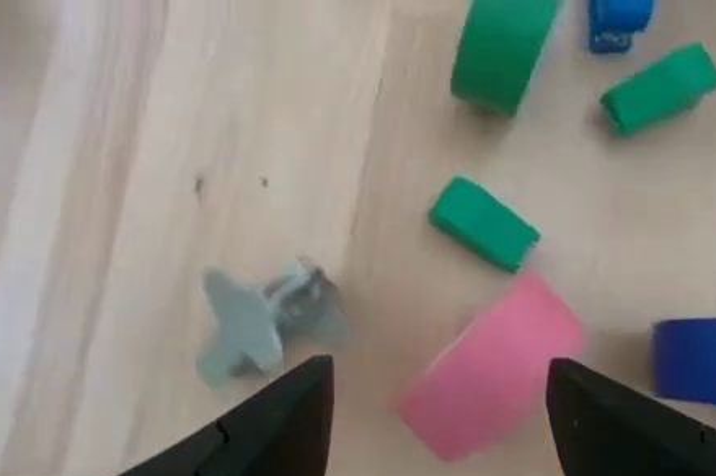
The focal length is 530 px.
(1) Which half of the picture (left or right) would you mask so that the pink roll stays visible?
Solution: left
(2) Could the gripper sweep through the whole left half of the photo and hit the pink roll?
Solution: no
